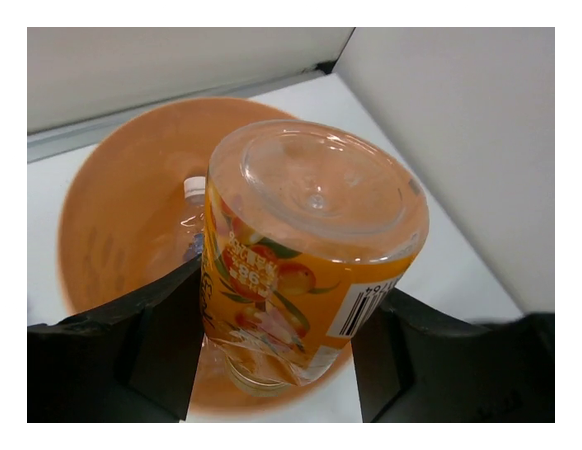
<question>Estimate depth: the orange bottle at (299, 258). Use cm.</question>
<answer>7.4</answer>
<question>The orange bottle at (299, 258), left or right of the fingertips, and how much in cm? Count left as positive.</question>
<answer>-0.8</answer>
